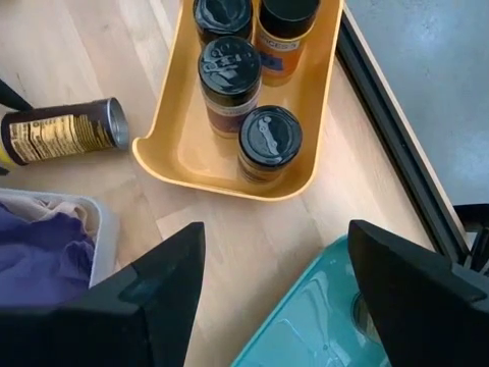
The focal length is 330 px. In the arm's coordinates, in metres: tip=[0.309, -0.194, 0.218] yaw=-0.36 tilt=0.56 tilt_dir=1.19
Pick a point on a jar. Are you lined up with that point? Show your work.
Jar: pixel (60, 130)
Where the gripper would land: (248, 247)
Gap right in the image: about -0.166 m
Gap up in the image: about 0.099 m
Image right, in the arm's axes = (cos(yaw), sin(yaw)) = (cos(-0.36), sin(-0.36)) = (0.936, -0.352)
Image up, in the arm's axes = (-sin(yaw), cos(yaw)) = (0.352, 0.936)
Move = gap right * image right + gap up * image up = -0.166 * (0.936, -0.352) + 0.099 * (0.352, 0.936) = (-0.121, 0.151) m
New position = tip + move = (0.309, -0.194) + (-0.121, 0.151) = (0.188, -0.043) m
Distance to move = sqrt((-0.121)^2 + 0.151^2) = 0.193 m
Lined up (within 0.02 m)? 0.193 >= 0.02, so no
